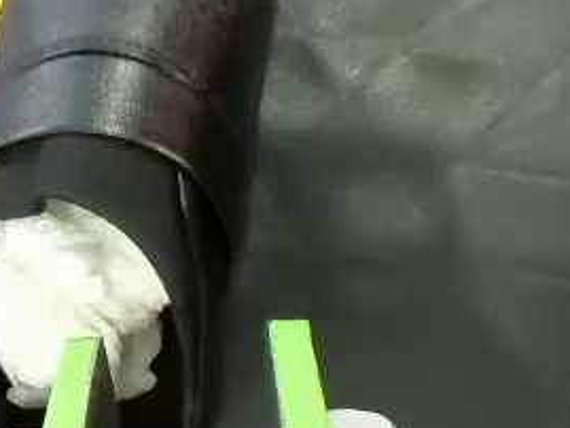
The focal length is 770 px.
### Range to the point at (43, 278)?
0.193 meters

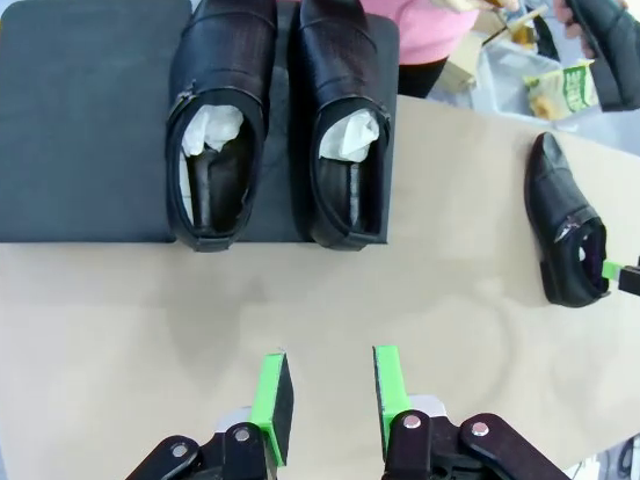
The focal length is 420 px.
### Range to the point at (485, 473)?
0.086 meters

